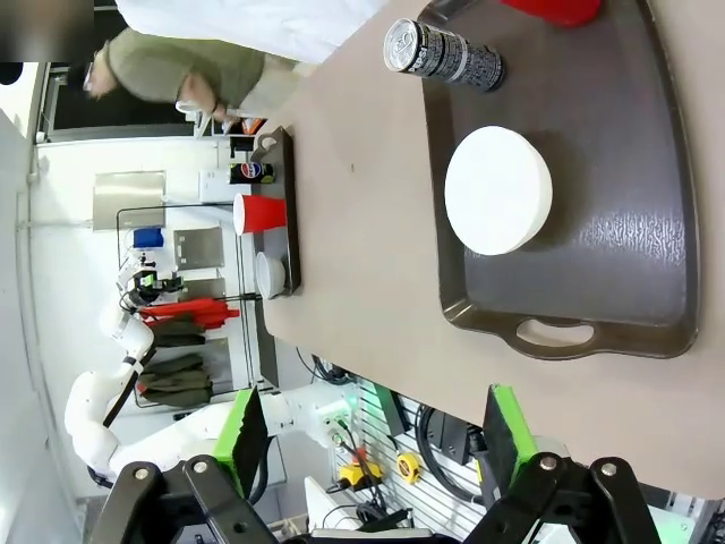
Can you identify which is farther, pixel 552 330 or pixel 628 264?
pixel 552 330

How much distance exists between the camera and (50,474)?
327.4 centimetres

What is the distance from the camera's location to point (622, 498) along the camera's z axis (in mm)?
74

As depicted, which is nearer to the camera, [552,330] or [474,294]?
[552,330]

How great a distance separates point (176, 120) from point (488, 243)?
4587 millimetres

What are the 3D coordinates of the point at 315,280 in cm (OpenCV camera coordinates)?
(-10.9, -0.1, 84.6)

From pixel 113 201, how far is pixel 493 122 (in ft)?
14.71

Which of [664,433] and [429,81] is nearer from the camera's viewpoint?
[664,433]

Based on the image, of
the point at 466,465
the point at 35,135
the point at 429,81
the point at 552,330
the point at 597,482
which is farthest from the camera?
the point at 35,135

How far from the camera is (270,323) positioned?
1188mm

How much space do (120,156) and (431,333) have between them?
4.48 metres

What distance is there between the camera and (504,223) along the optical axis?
1.090ft

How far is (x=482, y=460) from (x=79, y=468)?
5307mm

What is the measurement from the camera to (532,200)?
304 millimetres

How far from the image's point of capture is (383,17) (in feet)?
1.77

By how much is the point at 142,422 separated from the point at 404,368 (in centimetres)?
466.1

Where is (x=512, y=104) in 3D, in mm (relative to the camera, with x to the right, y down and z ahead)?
(144, -175, 366)

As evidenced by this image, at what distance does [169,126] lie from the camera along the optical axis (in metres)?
3.96

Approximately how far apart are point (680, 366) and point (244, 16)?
88.1cm

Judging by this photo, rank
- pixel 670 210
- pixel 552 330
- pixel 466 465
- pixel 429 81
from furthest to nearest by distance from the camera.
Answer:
pixel 466 465, pixel 429 81, pixel 552 330, pixel 670 210

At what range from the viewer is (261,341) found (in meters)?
4.61

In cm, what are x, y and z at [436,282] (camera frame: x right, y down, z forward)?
(8.6, 0.2, 50.9)

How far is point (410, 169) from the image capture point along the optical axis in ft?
1.74
